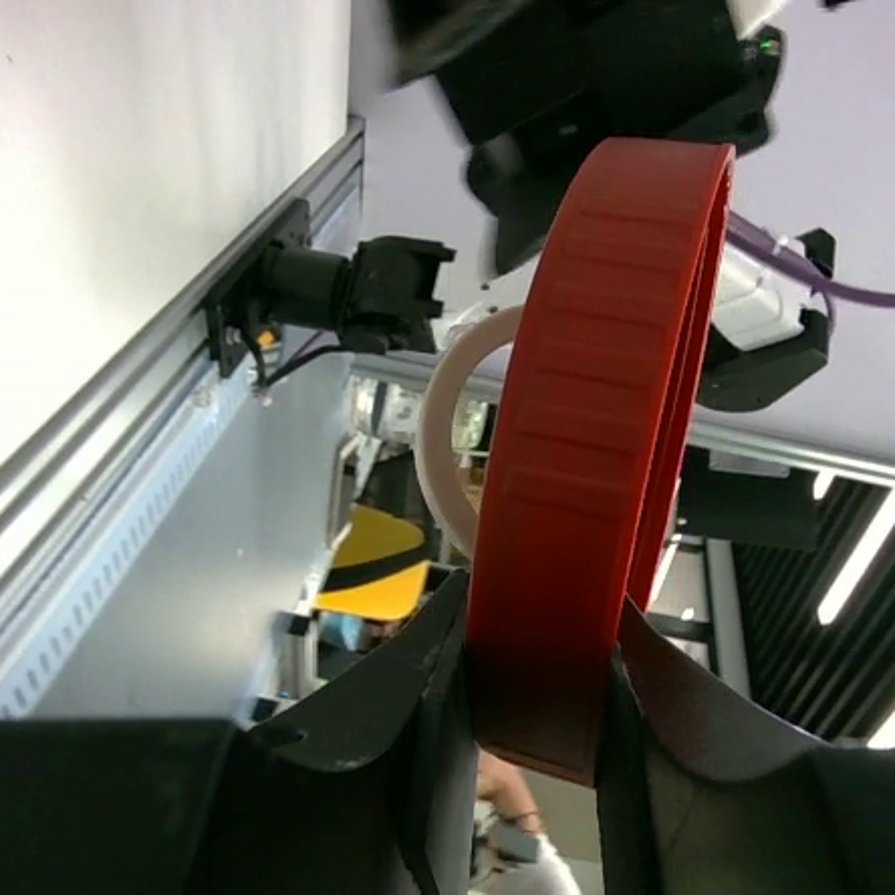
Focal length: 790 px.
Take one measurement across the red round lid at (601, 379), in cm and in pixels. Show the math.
Real size ≈ 9.0 cm
Edges: (524, 762), (649, 142)
Apparent size = √((649 − 524)² + (762 − 142)²) = 632 px
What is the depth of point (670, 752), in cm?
6.4
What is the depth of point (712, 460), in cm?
117.8
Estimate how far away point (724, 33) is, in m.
0.26
